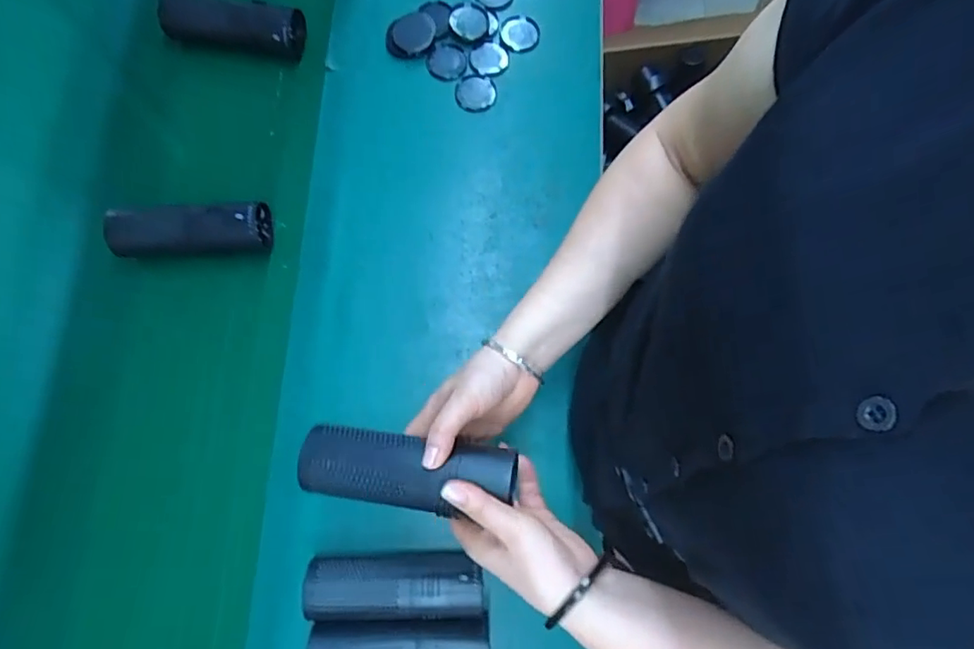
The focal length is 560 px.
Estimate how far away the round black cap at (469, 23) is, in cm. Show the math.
Endpoints: (448, 23), (490, 23)
Actual size ≈ 5.4 cm
Size in pixels = 490 - 448 = 42 px
Depth = focal length · actual size / size in pixels = 560 · 5.4 / 42 = 72.0 cm
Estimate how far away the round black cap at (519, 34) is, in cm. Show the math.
Endpoints: (498, 34), (539, 34)
Actual size ≈ 5.2 cm
Size in pixels = 539 - 498 = 41 px
Depth = focal length · actual size / size in pixels = 560 · 5.2 / 41 = 71.0 cm
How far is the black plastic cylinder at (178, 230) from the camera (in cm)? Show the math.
Endpoints: (103, 234), (273, 227)
Actual size ≈ 18.7 cm
Size in pixels = √((273 - 103)² + (234 - 227)²) = 170 px
Depth = focal length · actual size / size in pixels = 560 · 18.7 / 170 = 61.6 cm
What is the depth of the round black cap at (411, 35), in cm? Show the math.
Endpoints: (385, 36), (436, 36)
Actual size ≈ 6.4 cm
Size in pixels = 436 - 385 = 51 px
Depth = focal length · actual size / size in pixels = 560 · 6.4 / 51 = 70.3 cm
